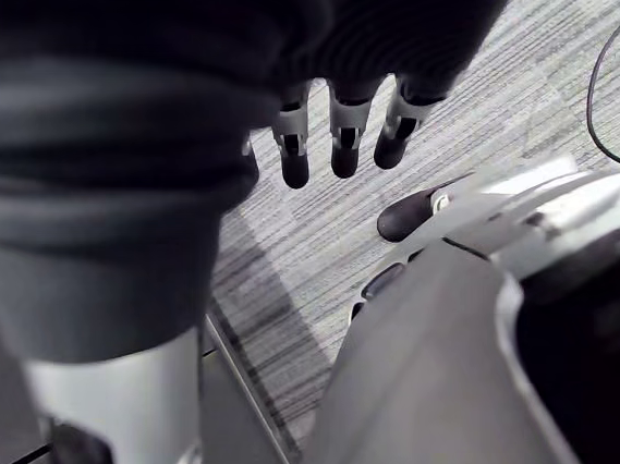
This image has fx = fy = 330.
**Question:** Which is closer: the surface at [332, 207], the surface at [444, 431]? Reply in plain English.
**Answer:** Should be the surface at [444, 431].

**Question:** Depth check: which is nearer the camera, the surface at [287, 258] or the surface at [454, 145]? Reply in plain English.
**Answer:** The surface at [454, 145] is in front.

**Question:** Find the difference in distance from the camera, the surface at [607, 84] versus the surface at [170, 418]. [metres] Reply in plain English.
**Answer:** I'd say 0.432 m.

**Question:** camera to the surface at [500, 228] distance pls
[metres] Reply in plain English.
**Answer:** About 0.130 m.

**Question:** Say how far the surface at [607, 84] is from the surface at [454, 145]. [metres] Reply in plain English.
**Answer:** My estimate is 0.231 m.

